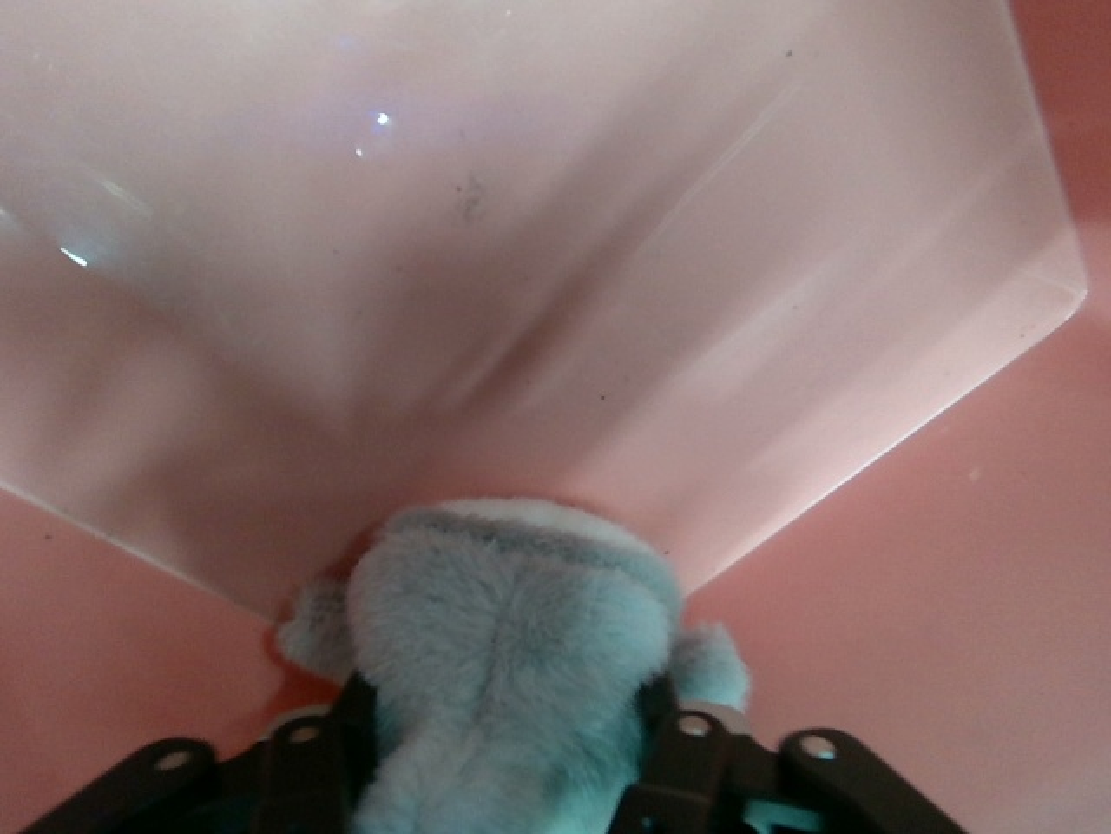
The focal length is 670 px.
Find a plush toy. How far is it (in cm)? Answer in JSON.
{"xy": [507, 626], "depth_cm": 13.5}
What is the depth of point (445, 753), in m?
0.119
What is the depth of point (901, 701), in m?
0.156
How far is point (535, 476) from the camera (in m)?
0.171
